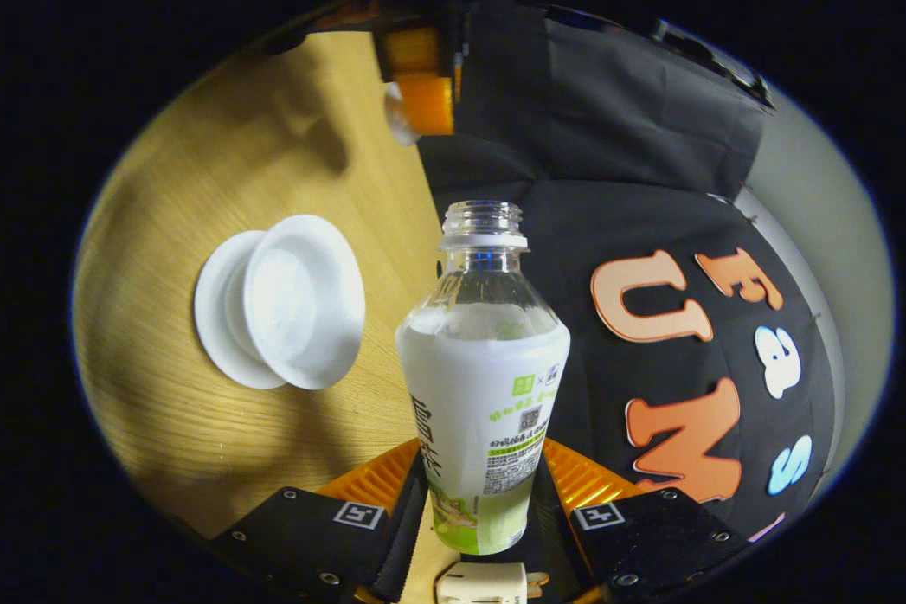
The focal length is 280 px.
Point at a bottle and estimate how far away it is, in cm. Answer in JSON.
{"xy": [480, 371], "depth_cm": 7.3}
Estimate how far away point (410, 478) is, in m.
0.096
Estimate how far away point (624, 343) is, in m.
0.559
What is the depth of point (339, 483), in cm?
8.3
